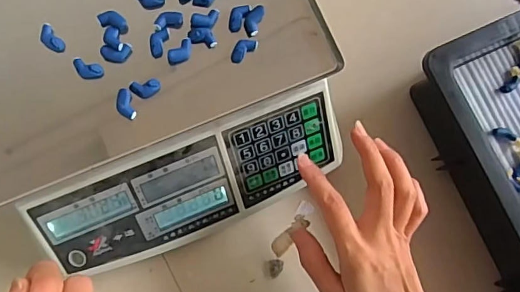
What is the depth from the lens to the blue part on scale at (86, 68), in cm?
35.1
